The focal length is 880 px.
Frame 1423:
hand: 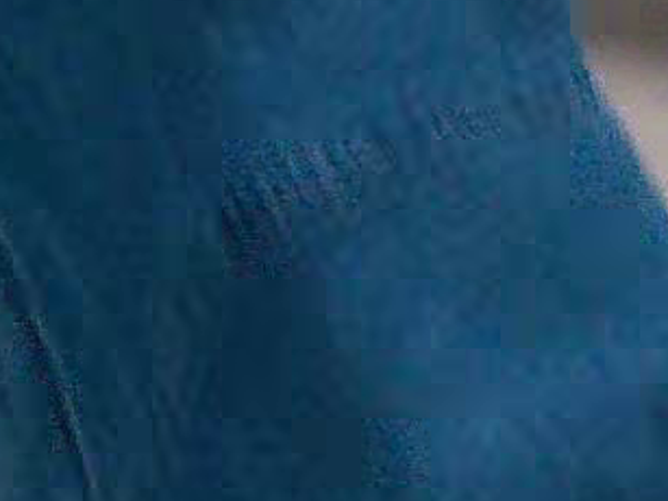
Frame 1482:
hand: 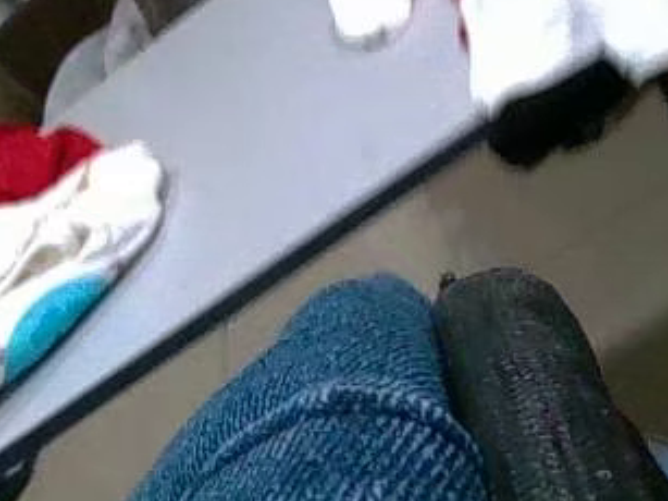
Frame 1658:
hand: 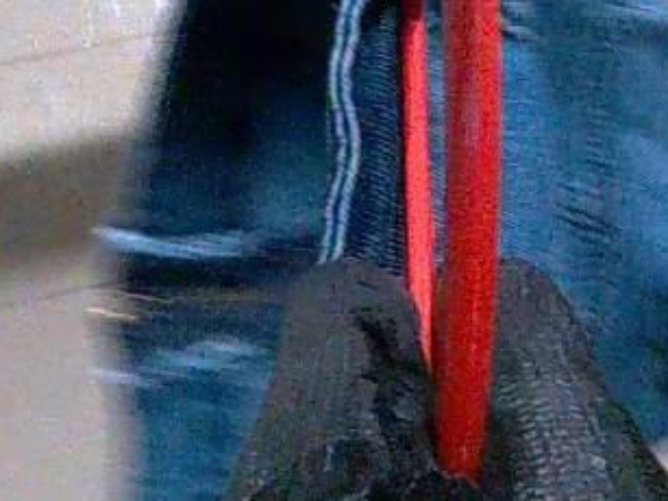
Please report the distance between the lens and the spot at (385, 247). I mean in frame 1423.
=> about 5.3 inches
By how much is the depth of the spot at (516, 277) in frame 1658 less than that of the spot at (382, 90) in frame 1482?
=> 18.3 inches
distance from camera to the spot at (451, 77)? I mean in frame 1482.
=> about 19.8 inches
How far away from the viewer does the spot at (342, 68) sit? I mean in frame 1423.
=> about 5.1 inches
